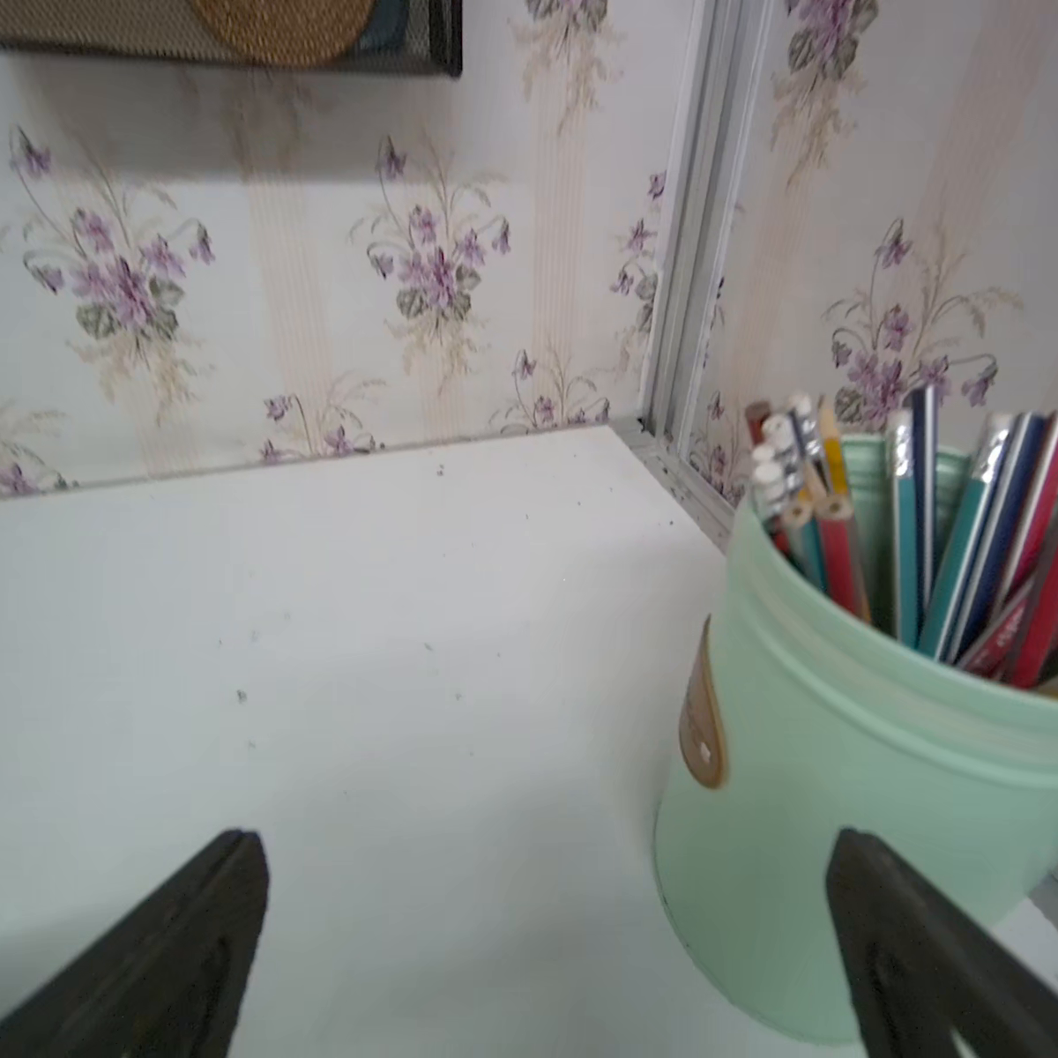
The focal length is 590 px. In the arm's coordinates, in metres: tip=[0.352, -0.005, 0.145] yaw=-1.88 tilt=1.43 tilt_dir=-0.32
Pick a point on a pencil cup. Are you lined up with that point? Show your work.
Pencil cup: at (875, 760)
Where the gripper would land if lowered straight down: below the image
Error right in the image ≈ 0.075 m
Error up in the image ≈ 0.030 m
Image right, in the arm's axes = (cos(yaw), sin(yaw)) = (cos(-1.88), sin(-1.88)) = (-0.304, -0.953)
Image up, in the arm's axes = (-sin(yaw), cos(yaw)) = (0.953, -0.304)
Move = error right × image right + error up × image up = 0.075 × (-0.304, -0.953) + 0.030 × (0.953, -0.304) = (0.006, -0.081) m
Target = tip + move = (0.352, -0.005) + (0.006, -0.081) = (0.358, -0.086) m
Length of the move = √(0.006² + (-0.081)²) = 0.081 m
Lined up (within 0.02 m)? 0.081 ≥ 0.02, so no
